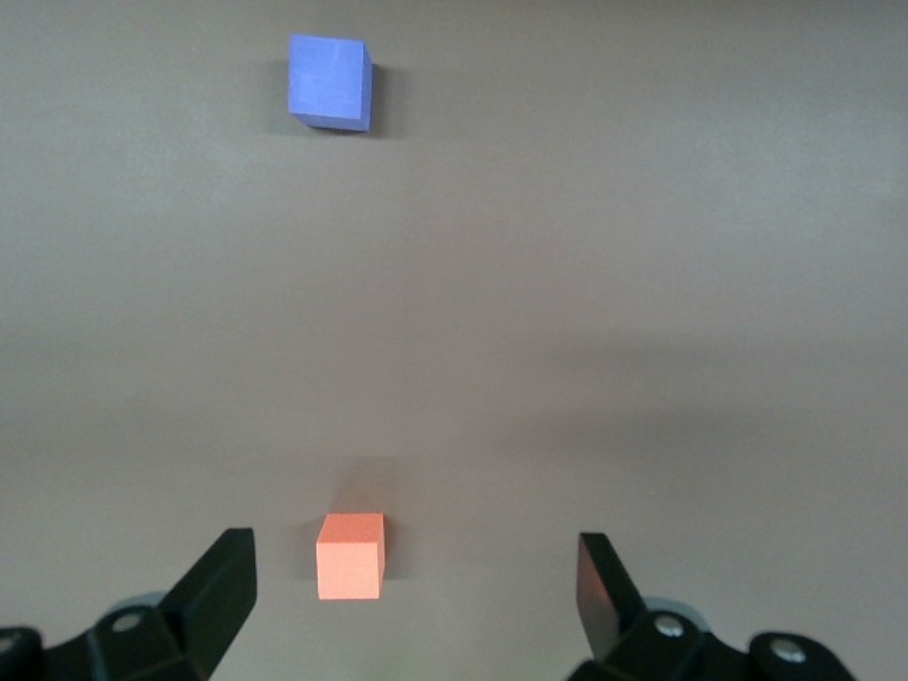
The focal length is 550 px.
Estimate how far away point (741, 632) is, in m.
0.643
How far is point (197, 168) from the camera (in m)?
0.509
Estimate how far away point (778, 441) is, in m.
0.593
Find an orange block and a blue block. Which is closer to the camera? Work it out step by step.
Orange block: at (351, 538), depth: about 54.6 cm
Blue block: at (329, 95), depth: about 45.0 cm
Depths: 45.0 < 54.6
Closer to the camera: blue block
